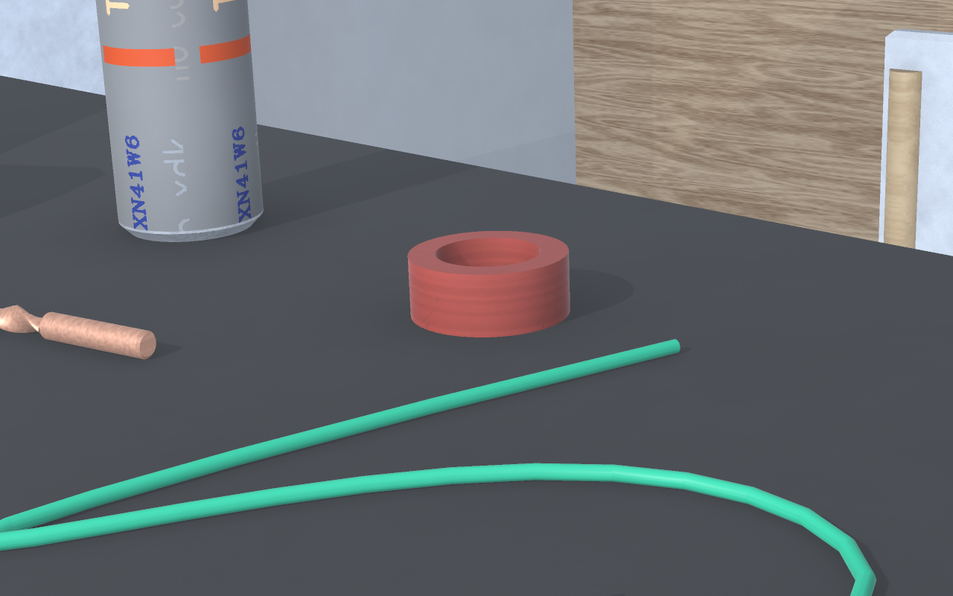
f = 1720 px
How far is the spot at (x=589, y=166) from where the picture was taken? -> approx. 4220mm
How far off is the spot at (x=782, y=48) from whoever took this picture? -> approx. 3766mm
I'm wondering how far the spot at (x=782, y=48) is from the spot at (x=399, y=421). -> approx. 3451mm
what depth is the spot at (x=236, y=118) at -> approx. 609mm
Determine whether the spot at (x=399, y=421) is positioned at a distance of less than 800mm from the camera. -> yes
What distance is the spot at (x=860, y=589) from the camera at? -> approx. 332mm
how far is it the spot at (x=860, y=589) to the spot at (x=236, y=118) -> approx. 341mm
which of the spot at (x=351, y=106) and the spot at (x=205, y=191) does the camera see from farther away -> the spot at (x=351, y=106)
